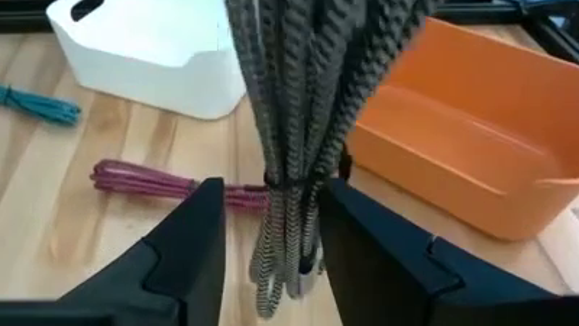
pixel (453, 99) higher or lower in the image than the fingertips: higher
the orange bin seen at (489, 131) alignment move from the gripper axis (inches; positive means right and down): 8.5, 3.8
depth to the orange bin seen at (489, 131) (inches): 16.6
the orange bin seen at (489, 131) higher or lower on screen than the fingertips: higher
